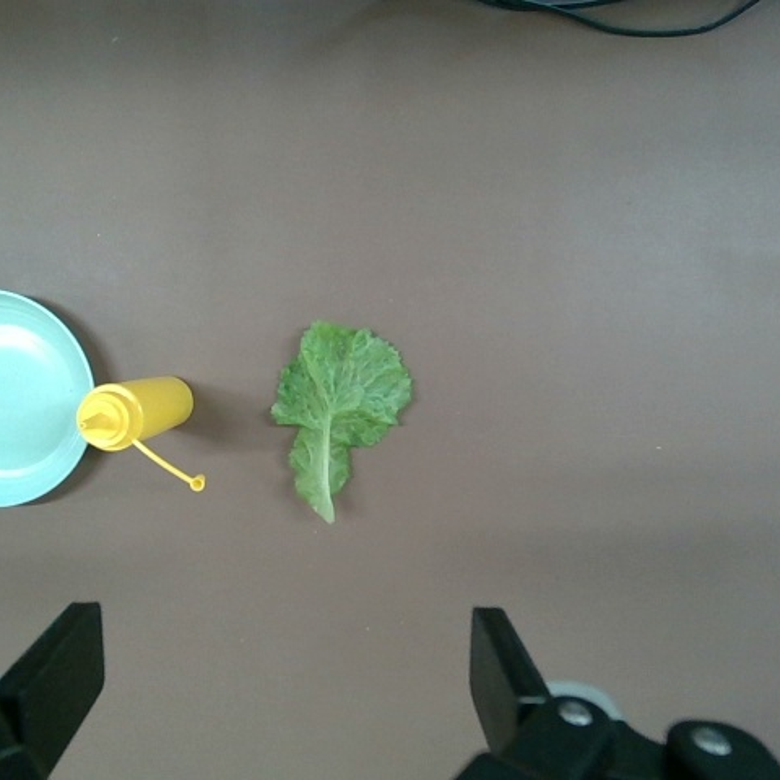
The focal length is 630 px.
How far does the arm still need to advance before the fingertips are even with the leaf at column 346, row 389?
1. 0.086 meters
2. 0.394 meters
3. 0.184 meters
2
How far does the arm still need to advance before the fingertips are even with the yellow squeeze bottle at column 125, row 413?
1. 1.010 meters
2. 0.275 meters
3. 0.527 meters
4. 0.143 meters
2
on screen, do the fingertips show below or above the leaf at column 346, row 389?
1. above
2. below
2
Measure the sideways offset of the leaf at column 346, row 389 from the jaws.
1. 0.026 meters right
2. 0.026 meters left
1
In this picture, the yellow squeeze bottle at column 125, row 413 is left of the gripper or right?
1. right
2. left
2
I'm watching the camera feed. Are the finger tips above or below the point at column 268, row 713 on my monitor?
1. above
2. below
1
